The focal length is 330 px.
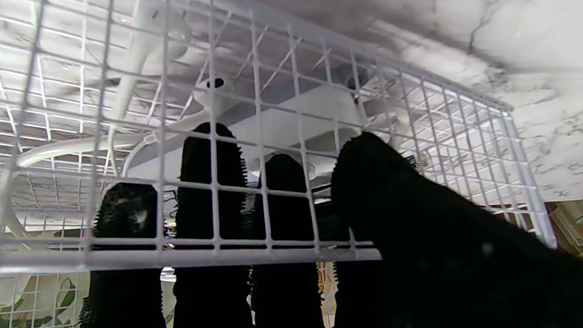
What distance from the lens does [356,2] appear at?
136 mm

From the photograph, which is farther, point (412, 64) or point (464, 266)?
point (412, 64)

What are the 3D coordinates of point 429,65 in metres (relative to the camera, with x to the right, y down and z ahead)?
(0.072, -0.051, 0.178)

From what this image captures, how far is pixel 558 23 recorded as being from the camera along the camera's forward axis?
15.9 centimetres

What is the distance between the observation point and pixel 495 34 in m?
0.16

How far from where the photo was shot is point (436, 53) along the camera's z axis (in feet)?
0.56

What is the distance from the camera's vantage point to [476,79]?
0.637 ft

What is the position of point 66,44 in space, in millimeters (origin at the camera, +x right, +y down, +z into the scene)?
(-95, -50, 141)

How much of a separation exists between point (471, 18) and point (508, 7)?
14 mm

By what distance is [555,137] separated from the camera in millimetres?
298

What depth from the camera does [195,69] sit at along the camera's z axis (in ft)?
0.53

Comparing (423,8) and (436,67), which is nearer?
(423,8)

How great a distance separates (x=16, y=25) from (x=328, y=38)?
122 mm

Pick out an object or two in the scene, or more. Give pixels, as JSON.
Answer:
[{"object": "mesh", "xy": [26, 260]}]

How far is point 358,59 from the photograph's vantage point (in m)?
0.15

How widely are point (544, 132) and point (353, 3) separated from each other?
24.5 cm

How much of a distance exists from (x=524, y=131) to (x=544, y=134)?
3.0 cm

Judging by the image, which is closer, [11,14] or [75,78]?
[11,14]
